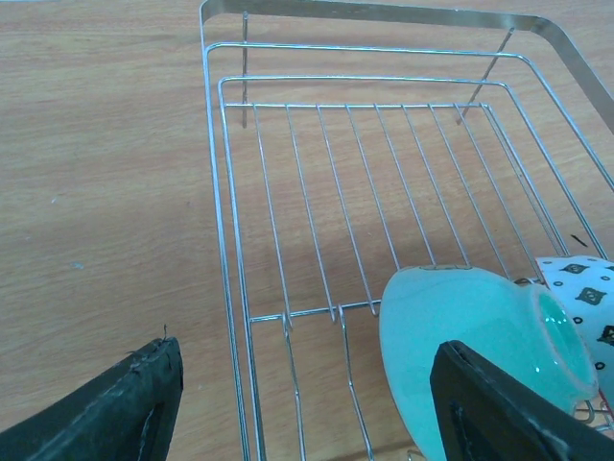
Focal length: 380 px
Pixel [389, 186] is at a depth of 354 millimeters.
A straight line from pixel [513, 314] to pixel [306, 332] would be 148 millimeters long.
In camera coordinates, pixel [404, 109] has a depth of 407 millimeters.
Pixel [598, 322] lies at a distance from pixel [389, 186] of about 194 millimeters.
In camera coordinates, pixel [306, 332] has a depth of 278 millimeters.
The distance of pixel [265, 25] from pixel [404, 109] is about 188 millimeters.
In this image, the depth of pixel [562, 400] is roughly 162 millimeters.
